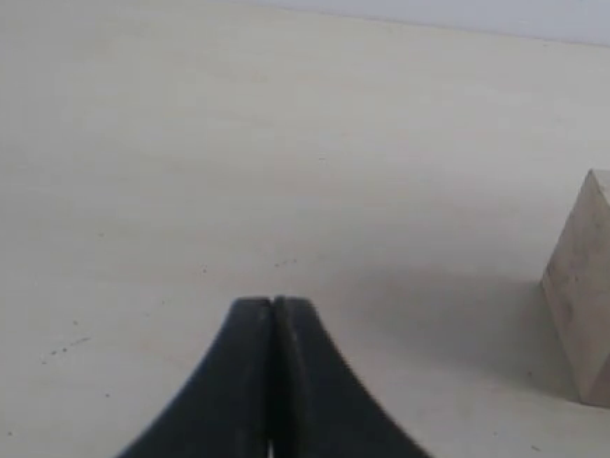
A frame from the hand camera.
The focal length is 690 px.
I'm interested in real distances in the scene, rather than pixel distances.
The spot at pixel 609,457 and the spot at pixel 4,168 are 14in apart.
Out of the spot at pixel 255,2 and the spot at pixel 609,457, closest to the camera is the spot at pixel 609,457.
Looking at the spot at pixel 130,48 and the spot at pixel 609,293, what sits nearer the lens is the spot at pixel 609,293.
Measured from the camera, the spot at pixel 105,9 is 24in away.
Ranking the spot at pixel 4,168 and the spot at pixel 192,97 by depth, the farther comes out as the spot at pixel 192,97.
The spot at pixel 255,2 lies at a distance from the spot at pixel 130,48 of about 6in.
